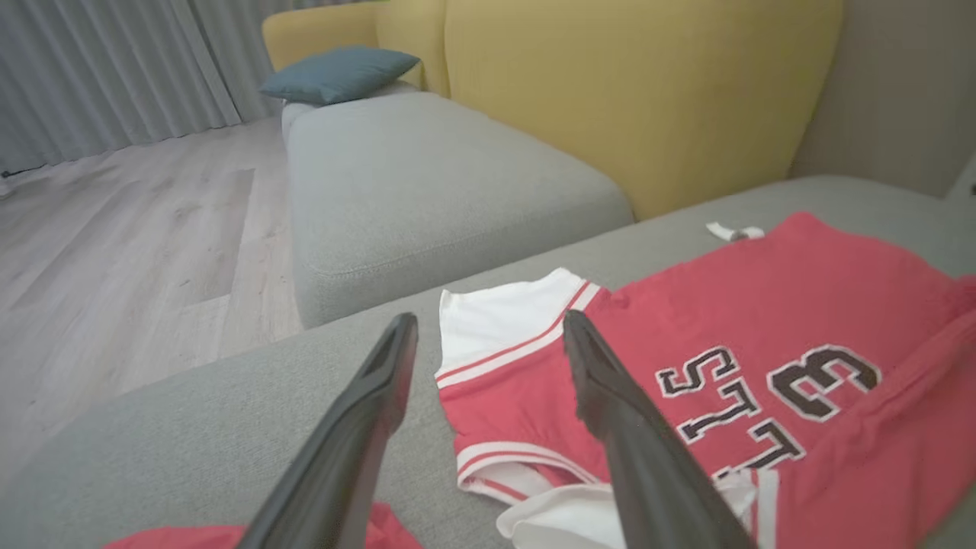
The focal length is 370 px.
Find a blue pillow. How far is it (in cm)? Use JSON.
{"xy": [340, 75], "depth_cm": 134.0}
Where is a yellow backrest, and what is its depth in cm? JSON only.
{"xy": [666, 86], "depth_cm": 55.5}
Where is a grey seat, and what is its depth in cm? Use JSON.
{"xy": [174, 458], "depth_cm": 25.5}
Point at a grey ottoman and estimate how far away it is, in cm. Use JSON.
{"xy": [435, 195], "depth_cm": 59.1}
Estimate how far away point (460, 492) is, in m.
0.213
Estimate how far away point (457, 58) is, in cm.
124.5
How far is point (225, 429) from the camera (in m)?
0.269
